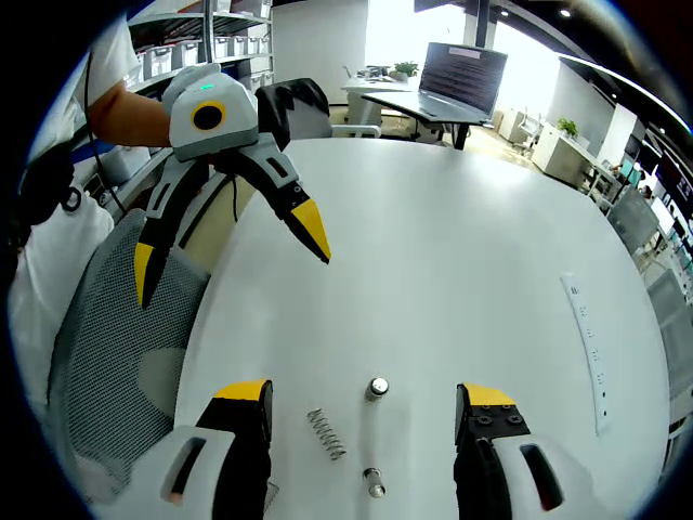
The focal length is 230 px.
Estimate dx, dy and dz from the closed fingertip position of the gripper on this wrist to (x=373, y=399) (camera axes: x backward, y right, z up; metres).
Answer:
(-0.069, 0.010, -0.055)

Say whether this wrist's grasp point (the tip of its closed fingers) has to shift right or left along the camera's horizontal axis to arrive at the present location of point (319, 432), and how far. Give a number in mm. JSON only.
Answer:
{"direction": "left", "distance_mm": 40}

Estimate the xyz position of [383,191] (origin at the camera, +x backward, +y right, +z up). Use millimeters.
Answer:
(-385, 44, 150)

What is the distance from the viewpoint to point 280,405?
0.187 m

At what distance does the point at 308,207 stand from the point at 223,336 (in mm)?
179

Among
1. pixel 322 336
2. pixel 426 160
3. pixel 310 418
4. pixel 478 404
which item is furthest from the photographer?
pixel 426 160

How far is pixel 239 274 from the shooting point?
274mm

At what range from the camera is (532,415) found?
17.0 cm

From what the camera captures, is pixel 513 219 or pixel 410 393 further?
pixel 513 219

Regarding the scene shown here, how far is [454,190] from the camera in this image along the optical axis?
1.328 ft

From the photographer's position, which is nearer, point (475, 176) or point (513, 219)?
point (513, 219)

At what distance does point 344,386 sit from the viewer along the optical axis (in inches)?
7.97

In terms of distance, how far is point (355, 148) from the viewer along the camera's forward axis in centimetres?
49.7

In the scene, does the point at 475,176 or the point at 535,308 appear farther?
the point at 475,176

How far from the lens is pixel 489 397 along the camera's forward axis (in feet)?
0.381

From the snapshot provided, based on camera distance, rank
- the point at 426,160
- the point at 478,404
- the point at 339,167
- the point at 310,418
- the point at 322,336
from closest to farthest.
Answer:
the point at 478,404 → the point at 310,418 → the point at 322,336 → the point at 339,167 → the point at 426,160

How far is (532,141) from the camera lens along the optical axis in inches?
100.01

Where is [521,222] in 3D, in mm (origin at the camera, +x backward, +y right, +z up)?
(-362, 322, 106)

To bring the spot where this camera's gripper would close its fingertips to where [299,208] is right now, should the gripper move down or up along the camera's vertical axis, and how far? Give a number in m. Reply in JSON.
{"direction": "up", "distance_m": 0.111}

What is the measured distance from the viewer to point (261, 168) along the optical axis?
6.13 inches

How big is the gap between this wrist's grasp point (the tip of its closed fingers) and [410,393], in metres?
0.101

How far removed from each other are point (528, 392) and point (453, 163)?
1.669 ft

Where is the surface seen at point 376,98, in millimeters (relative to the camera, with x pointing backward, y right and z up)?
(-545, 54, 545)

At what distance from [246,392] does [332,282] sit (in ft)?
0.560

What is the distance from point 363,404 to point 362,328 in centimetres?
8.0

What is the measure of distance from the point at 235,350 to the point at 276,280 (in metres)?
0.100

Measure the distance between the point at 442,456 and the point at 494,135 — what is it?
466.9 centimetres
